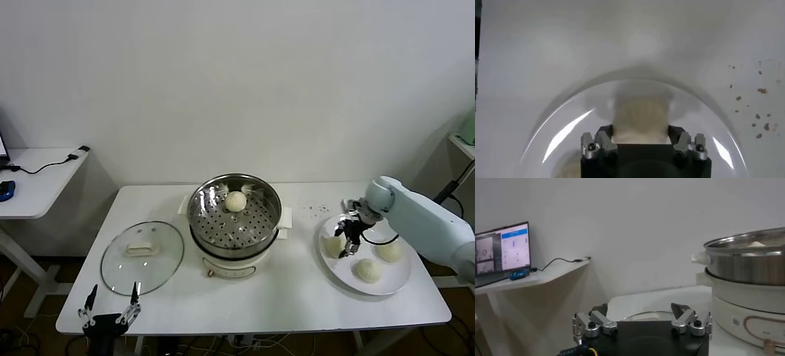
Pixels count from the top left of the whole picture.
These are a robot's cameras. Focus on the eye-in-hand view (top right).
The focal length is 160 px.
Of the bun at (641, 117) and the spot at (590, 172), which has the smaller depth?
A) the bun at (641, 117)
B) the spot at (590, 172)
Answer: B
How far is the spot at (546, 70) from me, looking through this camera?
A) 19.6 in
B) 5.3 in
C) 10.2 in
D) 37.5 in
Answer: C
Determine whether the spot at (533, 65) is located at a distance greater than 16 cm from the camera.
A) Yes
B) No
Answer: A
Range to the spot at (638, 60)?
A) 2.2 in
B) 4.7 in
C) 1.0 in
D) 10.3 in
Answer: D
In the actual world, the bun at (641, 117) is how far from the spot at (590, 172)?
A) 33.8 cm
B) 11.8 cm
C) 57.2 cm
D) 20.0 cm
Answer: B
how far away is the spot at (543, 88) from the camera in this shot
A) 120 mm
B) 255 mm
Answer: B
